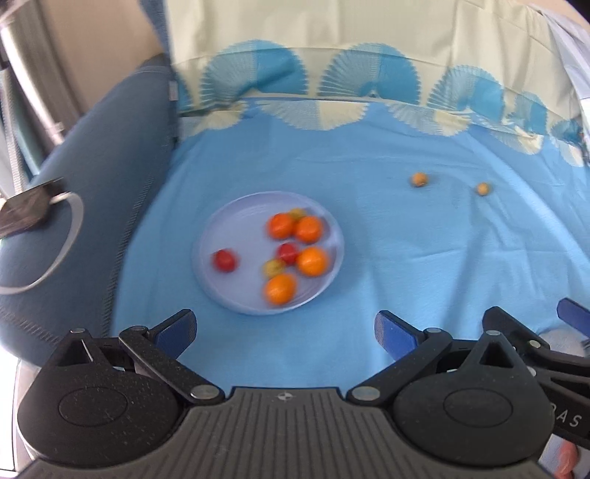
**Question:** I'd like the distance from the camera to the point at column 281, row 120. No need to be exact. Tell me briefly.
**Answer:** The point at column 281, row 120 lies at roughly 56 cm from the camera.

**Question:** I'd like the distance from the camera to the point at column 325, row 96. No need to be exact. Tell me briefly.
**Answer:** The point at column 325, row 96 lies at roughly 59 cm from the camera.

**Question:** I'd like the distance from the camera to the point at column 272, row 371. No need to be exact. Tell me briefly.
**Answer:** The point at column 272, row 371 lies at roughly 29 cm from the camera.

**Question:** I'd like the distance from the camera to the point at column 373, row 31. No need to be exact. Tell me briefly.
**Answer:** The point at column 373, row 31 lies at roughly 47 cm from the camera.

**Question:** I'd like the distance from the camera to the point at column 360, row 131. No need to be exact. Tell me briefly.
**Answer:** The point at column 360, row 131 lies at roughly 54 cm from the camera.

